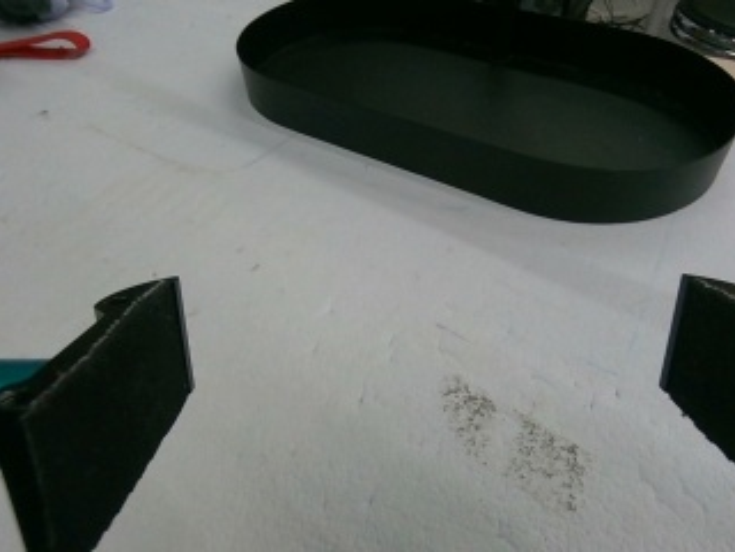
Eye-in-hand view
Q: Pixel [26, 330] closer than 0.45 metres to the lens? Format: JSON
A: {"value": true}
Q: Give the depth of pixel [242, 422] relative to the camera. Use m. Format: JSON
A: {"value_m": 0.169}
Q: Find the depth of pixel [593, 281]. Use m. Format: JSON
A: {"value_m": 0.204}
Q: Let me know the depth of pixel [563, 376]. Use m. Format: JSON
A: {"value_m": 0.174}
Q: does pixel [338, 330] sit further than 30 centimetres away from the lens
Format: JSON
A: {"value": false}
